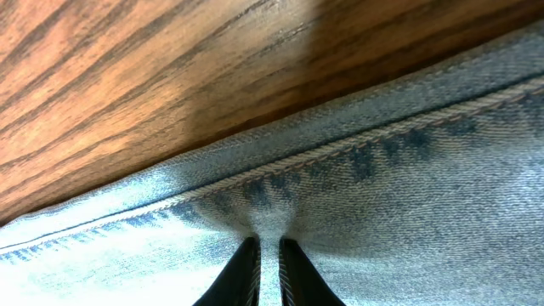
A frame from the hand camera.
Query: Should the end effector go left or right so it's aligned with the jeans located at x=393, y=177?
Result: right
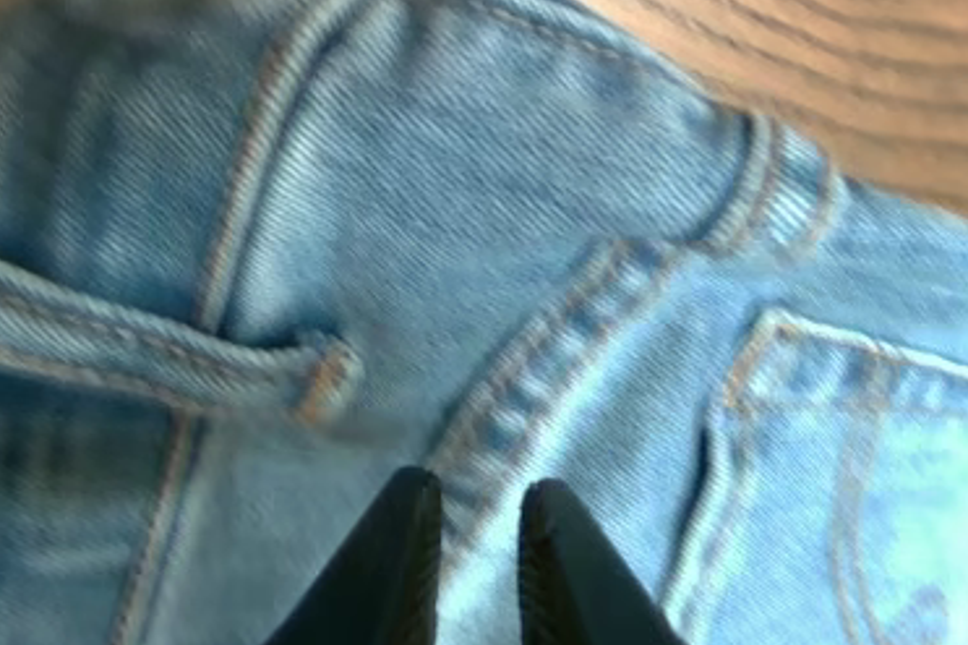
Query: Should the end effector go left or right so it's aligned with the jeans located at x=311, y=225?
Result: left
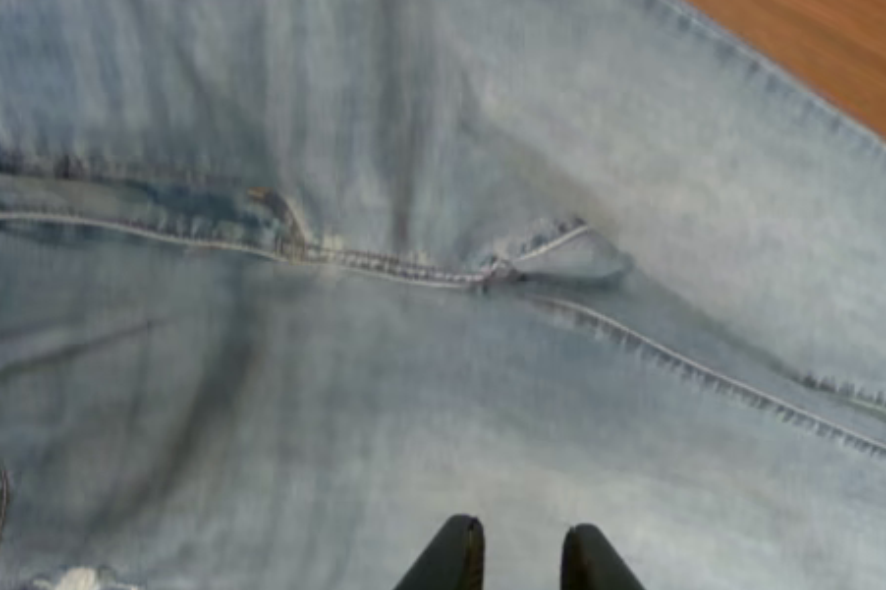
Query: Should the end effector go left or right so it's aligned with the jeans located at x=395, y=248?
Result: left
